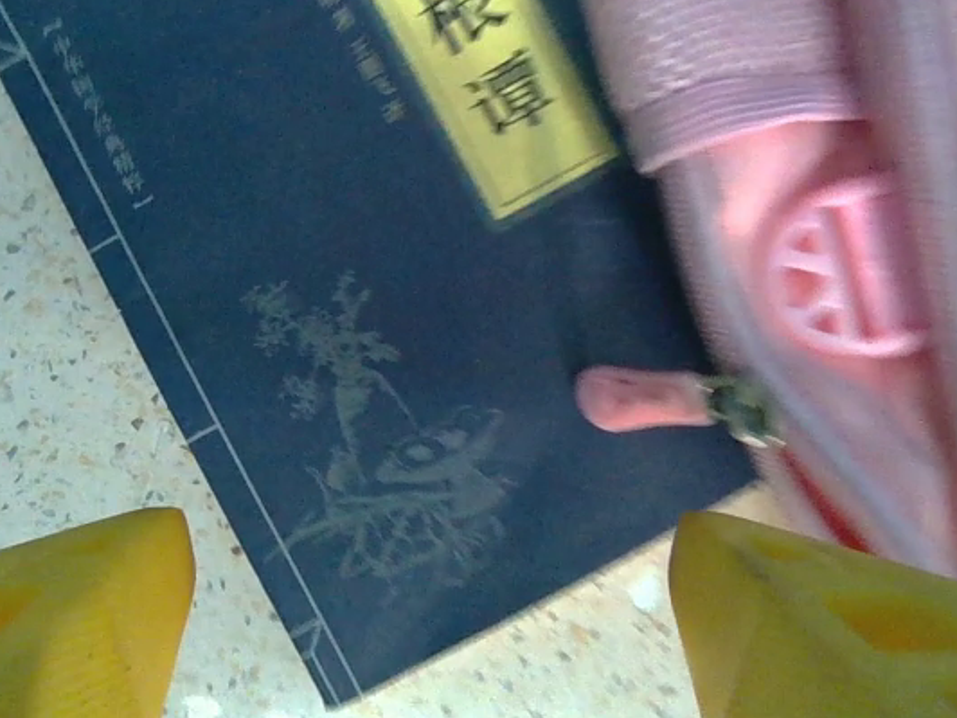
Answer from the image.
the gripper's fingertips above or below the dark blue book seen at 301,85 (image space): below
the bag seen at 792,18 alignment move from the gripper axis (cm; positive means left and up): [-7, 6]
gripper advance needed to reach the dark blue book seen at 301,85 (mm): 96
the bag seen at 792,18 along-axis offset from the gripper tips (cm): 7
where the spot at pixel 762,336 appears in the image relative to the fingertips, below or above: above
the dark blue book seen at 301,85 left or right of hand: left
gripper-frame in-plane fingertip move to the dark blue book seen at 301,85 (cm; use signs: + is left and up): [3, 4]
